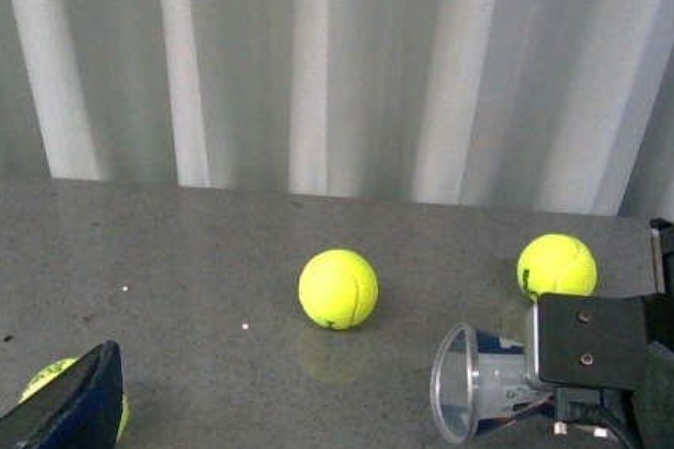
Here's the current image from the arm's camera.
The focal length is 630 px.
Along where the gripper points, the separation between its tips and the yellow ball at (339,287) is 349 mm.
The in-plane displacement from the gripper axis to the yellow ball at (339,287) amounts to 11 mm right and 224 mm down.
